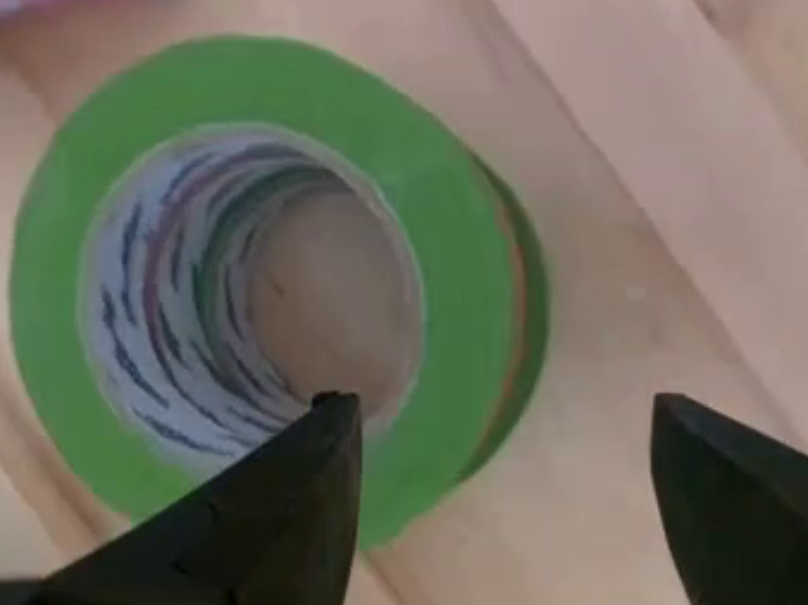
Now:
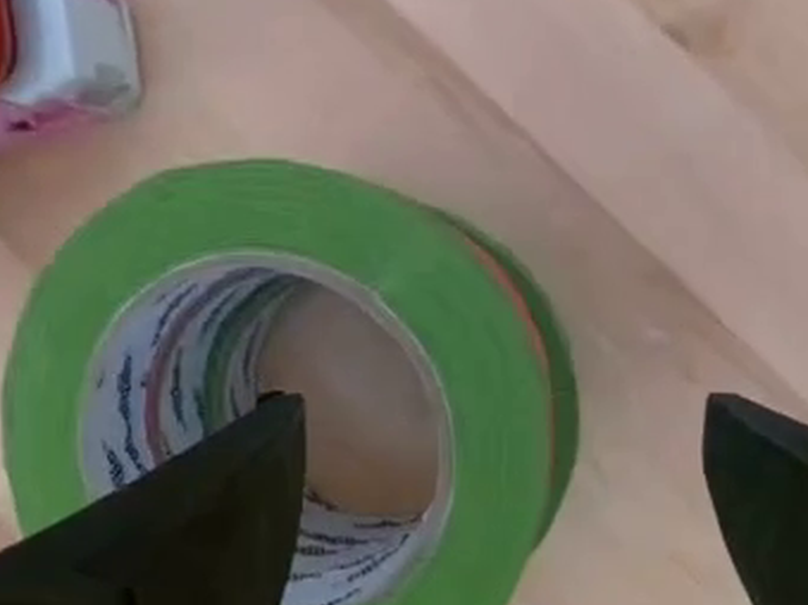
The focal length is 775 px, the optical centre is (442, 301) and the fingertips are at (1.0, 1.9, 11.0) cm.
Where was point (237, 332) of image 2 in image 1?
[243, 213]
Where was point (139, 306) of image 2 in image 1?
[155, 160]
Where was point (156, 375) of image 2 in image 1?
[160, 234]
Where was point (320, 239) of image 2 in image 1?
[336, 126]
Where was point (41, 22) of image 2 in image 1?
out of view
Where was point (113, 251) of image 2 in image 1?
[138, 104]
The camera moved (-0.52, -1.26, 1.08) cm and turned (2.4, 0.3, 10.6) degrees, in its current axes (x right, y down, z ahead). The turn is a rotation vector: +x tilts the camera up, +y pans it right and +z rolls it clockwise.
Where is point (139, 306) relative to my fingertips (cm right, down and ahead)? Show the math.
Match in image 1: (155, 160)
Lens distortion: small
Corrected for the turn = (155, 160) rotated by (-2.4, -0.3, -10.6) degrees = (134, 248)
Parallax in y = 248 − 306 = -58 px
Pixels from centre = 248 − 301 = -53 px
Depth = (focal length × move down − pixels from centre × move ahead) / parallax = (775 × (-1.26) − (-53) × 1.08) / (-58) = (-976.5 − (-57.24)) / (-58) = -919.26 / (-58) = 15.8 cm
Right of the camera = (x − centre x) × depth / focal length = (139 − 442) × 15.8 / 775 = -6.2 cm
Down from the camera = (y − centre y) × depth / focal length = (306 − 301) × 15.8 / 775 = 0.1 cm
Offset = (right, down, depth) − fingertips = (-6.2, 0.1, 15.8) − (1.0, 1.9, 11.0) = (-7.2, -1.8, 4.8) cm
Between the fingers? no
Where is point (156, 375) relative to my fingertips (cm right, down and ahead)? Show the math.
Match in image 1: (160, 234)
Lens distortion: small
Corrected for the turn = (160, 234) rotated by (-2.4, -0.3, -10.6) degrees = (151, 320)
Parallax in y = 320 − 375 = -55 px
Pixels from centre = 320 − 301 = 19 px
Depth = (focal length × move down − pixels from centre × move ahead) / parallax = (775 × (-1.26) − 19 × 1.08) / (-55) = (-976.5 − 20.52) / (-55) = -997.02 / (-55) = 18.1 cm
Right of the camera = (x − centre x) × depth / focal length = (156 − 442) × 18.1 / 775 = -6.7 cm
Down from the camera = (y − centre y) × depth / focal length = (375 − 301) × 18.1 / 775 = 1.7 cm
Offset = (right, down, depth) − fingertips = (-6.7, 1.7, 18.1) − (1.0, 1.9, 11.0) = (-7.7, -0.2, 7.1) cm
Between the fingers? no
